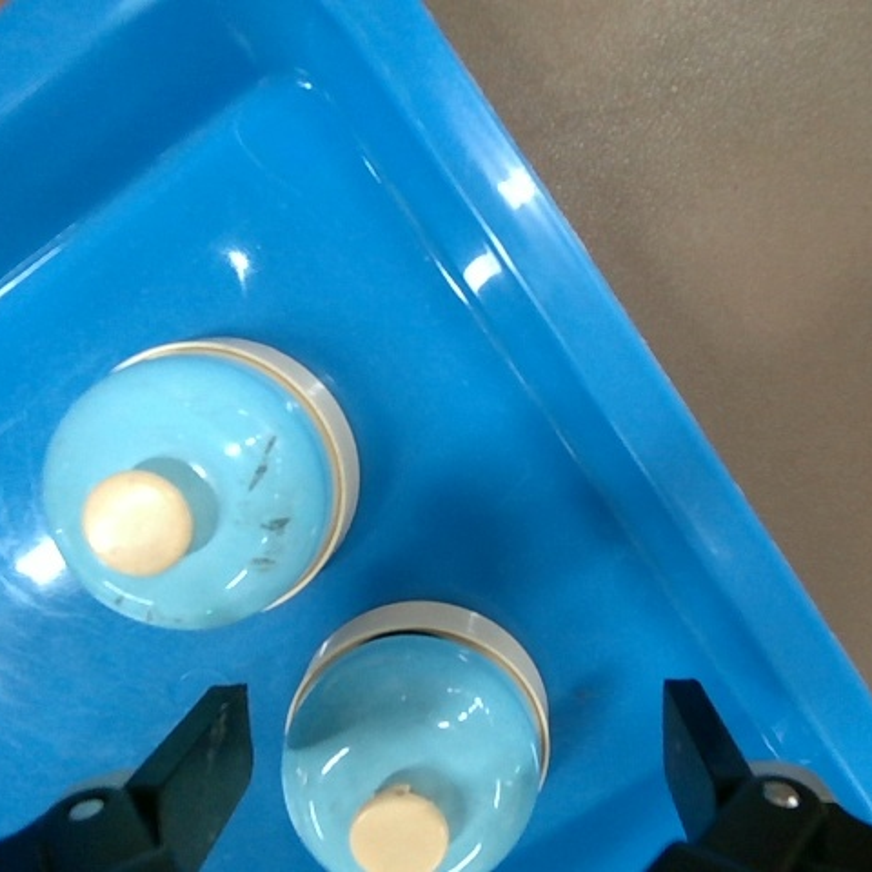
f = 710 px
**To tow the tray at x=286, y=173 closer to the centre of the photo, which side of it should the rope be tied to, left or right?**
right

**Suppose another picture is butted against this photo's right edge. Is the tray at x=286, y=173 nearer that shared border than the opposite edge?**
no

